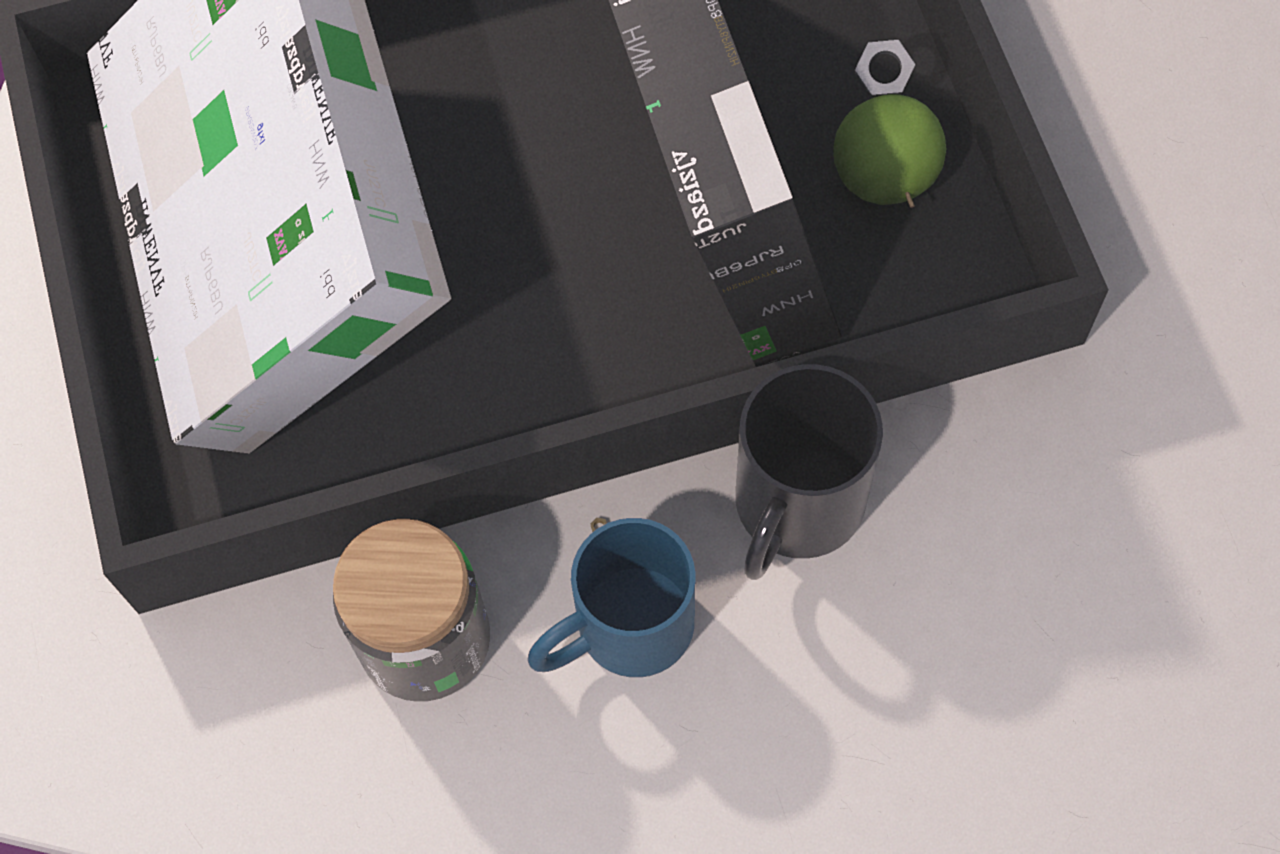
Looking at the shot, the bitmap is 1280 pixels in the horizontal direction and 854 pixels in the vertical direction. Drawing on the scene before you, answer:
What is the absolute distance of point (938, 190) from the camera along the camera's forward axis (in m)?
1.239

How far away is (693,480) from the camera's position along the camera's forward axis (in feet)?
3.833

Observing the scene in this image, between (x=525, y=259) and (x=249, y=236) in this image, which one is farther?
(x=525, y=259)

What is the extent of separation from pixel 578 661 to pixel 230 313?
0.939ft

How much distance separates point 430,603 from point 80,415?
24.9cm

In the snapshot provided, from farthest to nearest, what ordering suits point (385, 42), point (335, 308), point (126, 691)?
point (385, 42), point (126, 691), point (335, 308)

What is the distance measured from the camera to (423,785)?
1099mm

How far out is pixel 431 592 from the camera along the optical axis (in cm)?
103.0

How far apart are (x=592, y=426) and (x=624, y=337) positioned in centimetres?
11.7

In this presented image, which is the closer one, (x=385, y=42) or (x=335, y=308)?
(x=335, y=308)

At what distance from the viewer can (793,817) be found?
108.8cm

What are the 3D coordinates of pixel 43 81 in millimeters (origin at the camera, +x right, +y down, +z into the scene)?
(-391, -227, 1261)

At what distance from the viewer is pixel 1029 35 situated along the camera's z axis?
4.222ft

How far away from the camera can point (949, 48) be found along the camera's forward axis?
4.116ft

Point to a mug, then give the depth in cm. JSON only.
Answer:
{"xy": [626, 596], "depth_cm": 113.6}

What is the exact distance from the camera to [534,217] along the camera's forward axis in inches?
48.73

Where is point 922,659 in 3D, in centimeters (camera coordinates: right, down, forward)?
(16.5, 13.6, 112.2)

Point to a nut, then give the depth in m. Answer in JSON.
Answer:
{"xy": [890, 49], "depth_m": 1.192}

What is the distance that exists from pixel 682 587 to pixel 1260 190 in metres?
0.462
